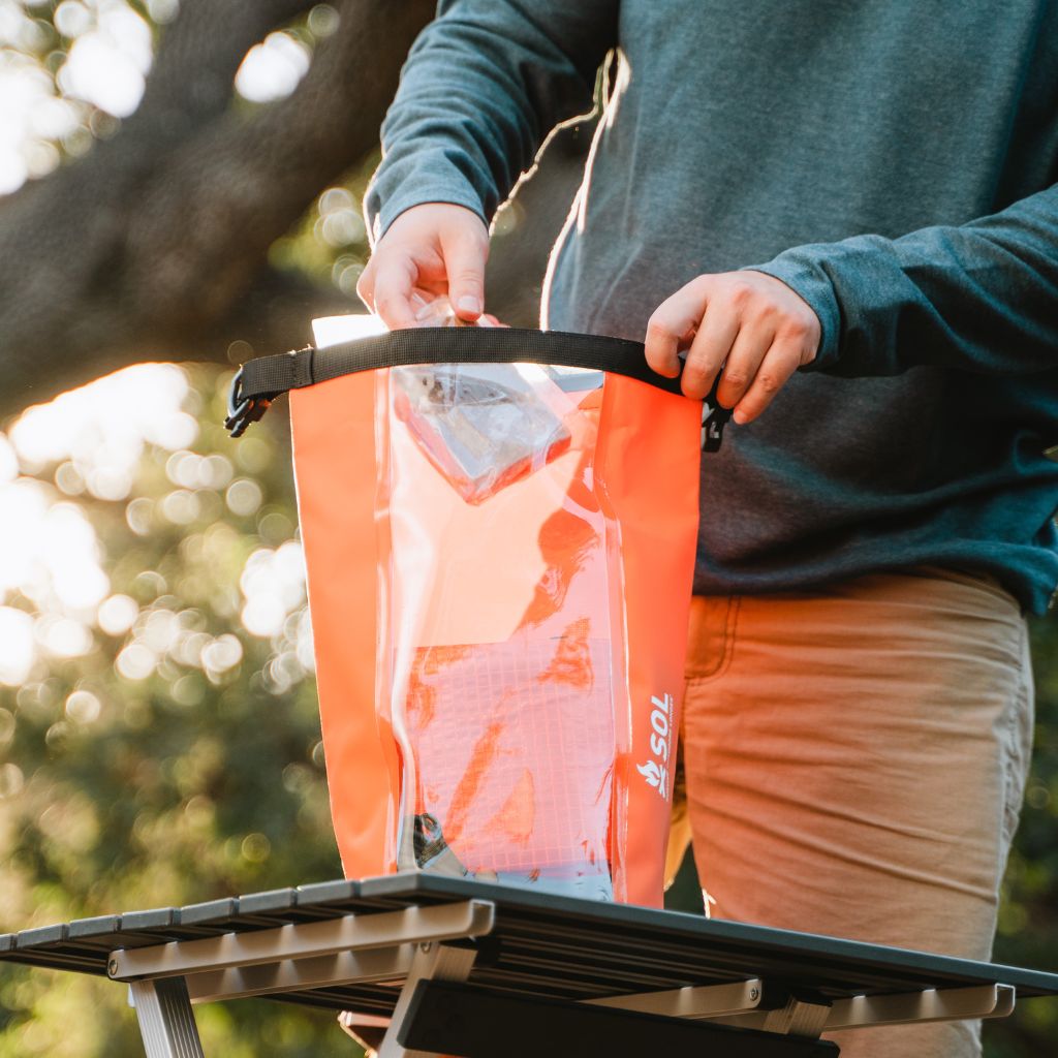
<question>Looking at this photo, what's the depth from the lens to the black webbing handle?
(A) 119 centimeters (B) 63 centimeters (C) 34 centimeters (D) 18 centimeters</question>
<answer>A</answer>
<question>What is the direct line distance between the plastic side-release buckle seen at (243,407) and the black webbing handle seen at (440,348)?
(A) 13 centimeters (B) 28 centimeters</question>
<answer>A</answer>
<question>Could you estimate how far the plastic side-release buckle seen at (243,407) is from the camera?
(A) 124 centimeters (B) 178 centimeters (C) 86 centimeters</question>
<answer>A</answer>
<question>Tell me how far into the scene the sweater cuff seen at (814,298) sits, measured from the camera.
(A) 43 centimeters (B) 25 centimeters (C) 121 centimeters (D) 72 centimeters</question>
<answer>C</answer>
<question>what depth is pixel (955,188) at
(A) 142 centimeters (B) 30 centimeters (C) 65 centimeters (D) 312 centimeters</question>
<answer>A</answer>
